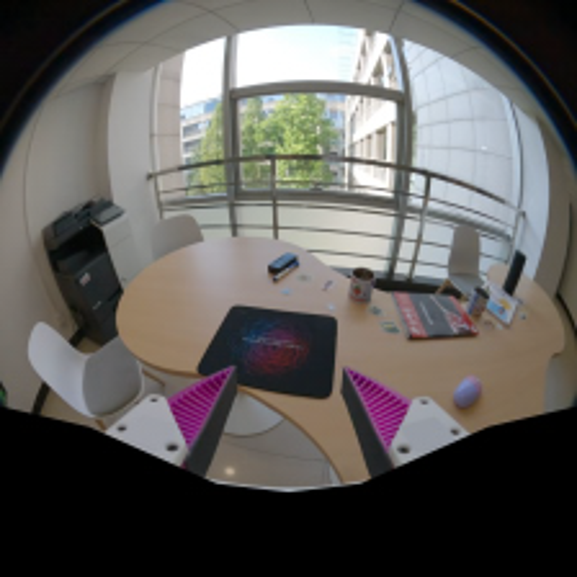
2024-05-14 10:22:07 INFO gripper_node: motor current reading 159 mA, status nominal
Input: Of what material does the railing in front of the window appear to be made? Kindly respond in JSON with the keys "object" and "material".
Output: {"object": "railing", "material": "metal"}
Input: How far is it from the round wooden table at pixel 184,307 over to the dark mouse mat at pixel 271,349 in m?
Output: 0.32 metres
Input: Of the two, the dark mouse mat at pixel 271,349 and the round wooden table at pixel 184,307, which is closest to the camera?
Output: The dark mouse mat
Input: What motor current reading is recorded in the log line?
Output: 159 mA
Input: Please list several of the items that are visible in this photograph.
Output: Table, chairs, printer, mat, cups, magazine, purple egg-shaped object
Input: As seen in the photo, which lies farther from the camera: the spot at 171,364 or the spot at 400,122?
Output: The spot at 400,122
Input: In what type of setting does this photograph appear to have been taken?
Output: An office or meeting room
